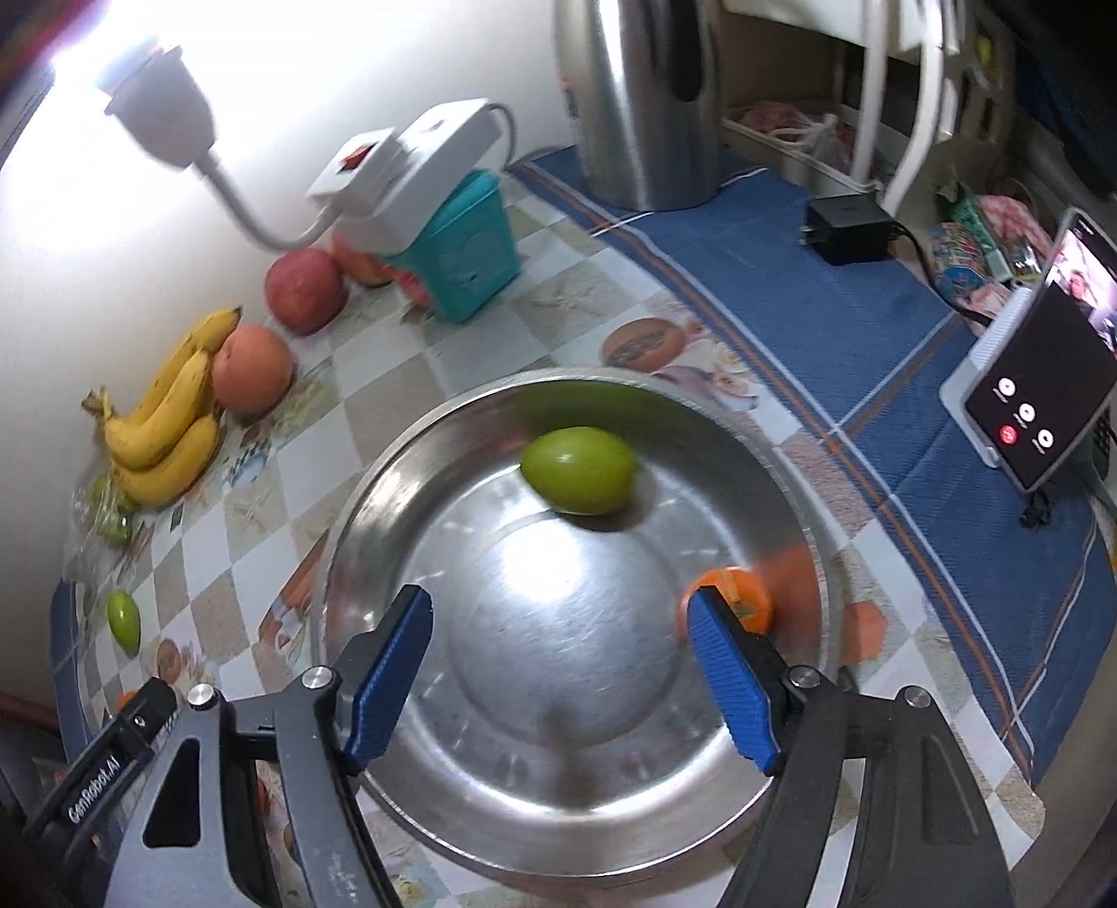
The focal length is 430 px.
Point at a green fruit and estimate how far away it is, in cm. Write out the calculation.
Location: (579, 470)
Opposite edges: (519, 462), (637, 478)
Span in pixels = √((637 − 519)² + (478 − 462)²) = 119 px
Real span ≈ 5.4 cm
Distance = focal length × real span ÷ span in pixels = 430 × 5.4 ÷ 119 = 19.5 cm
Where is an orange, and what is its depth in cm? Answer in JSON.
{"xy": [748, 601], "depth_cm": 14.8}
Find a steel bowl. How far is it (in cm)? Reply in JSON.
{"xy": [704, 809], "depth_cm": 12.8}
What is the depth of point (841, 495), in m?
0.181
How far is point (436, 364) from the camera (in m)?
0.265
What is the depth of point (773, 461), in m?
0.165
